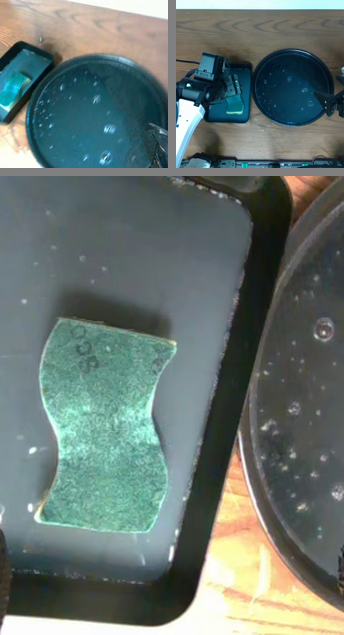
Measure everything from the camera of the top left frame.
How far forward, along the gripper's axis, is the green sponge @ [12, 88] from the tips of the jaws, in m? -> 0.347 metres
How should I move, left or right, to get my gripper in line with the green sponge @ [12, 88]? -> Left
